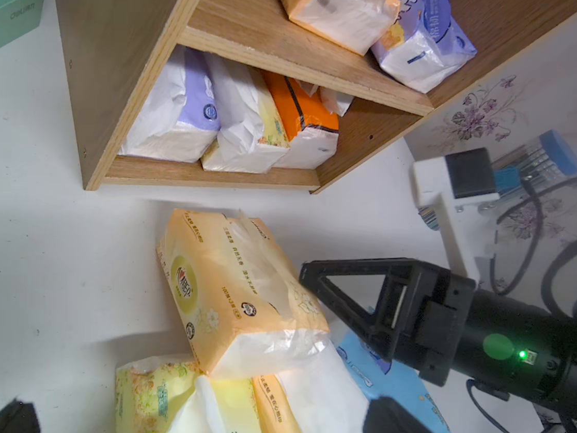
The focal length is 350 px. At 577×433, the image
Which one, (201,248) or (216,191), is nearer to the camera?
(201,248)

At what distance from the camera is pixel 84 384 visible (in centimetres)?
22.2

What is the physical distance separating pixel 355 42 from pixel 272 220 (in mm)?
200

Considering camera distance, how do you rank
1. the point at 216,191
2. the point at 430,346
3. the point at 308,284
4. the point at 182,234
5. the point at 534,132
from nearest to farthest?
the point at 430,346
the point at 182,234
the point at 308,284
the point at 216,191
the point at 534,132

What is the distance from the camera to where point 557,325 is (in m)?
0.262

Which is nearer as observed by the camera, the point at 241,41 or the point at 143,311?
the point at 241,41

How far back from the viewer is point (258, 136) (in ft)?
1.097

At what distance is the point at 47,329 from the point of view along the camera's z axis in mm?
217

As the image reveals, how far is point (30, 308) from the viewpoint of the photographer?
8.44 inches

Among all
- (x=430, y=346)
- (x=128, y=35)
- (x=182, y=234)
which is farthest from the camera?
(x=182, y=234)

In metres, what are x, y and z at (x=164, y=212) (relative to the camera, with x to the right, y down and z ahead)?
(-0.124, -0.004, 0.328)

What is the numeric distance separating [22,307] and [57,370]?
49 millimetres

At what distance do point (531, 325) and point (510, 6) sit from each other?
263 mm

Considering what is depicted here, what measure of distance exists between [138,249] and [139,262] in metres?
0.012

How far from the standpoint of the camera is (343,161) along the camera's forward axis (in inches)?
18.76

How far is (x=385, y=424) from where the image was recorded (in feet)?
0.313

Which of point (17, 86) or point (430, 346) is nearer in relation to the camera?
point (430, 346)

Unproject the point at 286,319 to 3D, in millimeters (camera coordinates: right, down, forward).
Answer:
(-4, 68, 253)

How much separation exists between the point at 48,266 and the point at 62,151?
4.07 inches

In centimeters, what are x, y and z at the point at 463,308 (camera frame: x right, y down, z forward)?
(10.1, 5.3, 24.4)

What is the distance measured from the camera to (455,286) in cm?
24.5

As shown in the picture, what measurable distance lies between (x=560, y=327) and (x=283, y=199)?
0.280m

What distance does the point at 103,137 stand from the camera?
240mm
